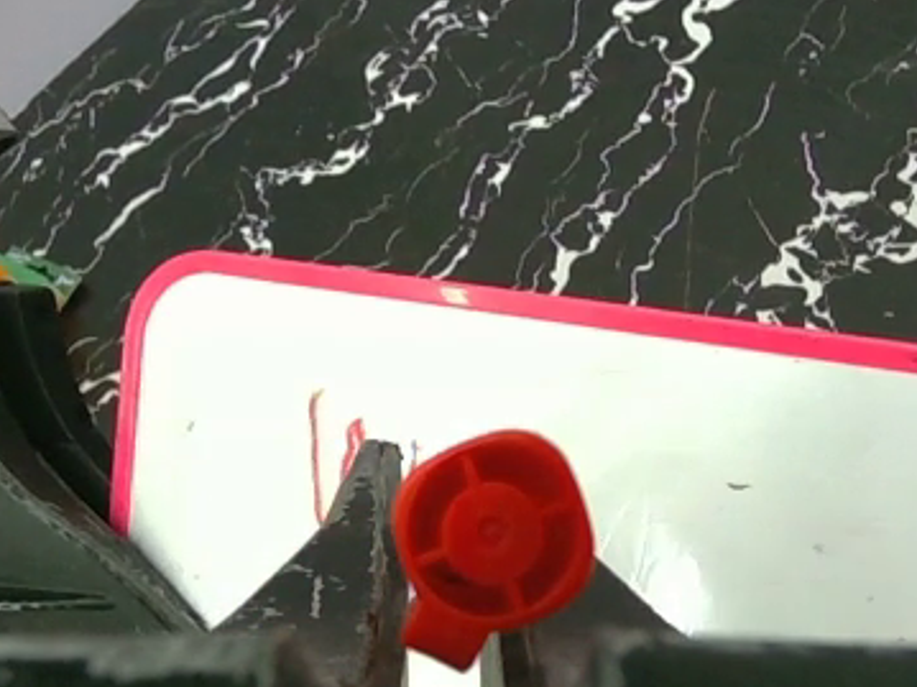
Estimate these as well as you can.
Would the red end cap at (494, 535) make it through a 1.2 inches-wide passage?
Yes.
